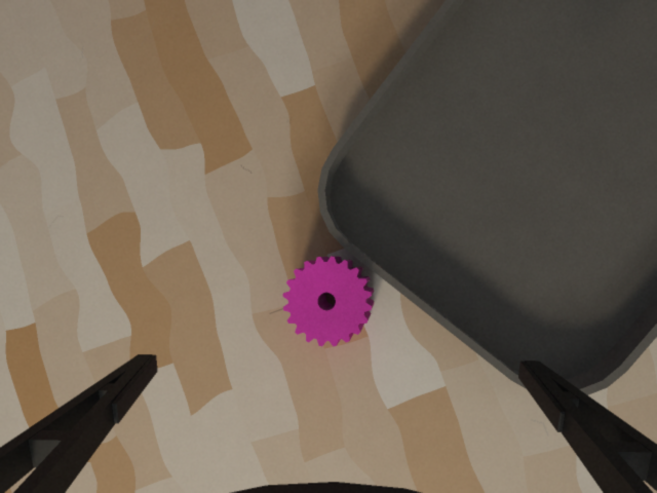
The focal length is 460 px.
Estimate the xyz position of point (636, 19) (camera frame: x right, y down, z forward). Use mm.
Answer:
(130, -96, 192)

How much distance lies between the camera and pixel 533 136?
0.197 meters

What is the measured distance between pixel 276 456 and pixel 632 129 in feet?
0.700

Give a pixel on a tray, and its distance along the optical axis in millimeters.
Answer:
(514, 182), 198 millimeters

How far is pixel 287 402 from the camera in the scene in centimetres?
21.4

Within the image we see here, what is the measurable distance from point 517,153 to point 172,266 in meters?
0.168

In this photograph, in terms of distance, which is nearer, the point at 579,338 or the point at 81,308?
the point at 579,338

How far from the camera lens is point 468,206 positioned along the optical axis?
0.658 feet

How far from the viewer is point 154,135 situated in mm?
227

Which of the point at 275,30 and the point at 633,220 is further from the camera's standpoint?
the point at 275,30

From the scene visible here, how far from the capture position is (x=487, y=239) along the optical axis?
199 millimetres

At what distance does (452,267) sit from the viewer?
0.201m

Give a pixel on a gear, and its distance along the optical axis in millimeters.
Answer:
(317,307), 190 millimeters

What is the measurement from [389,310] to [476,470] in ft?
0.260

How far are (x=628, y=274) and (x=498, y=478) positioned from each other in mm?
103

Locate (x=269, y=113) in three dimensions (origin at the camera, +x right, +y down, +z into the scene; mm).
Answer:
(-28, -64, 218)

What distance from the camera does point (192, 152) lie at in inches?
8.80

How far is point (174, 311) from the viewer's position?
0.733 feet
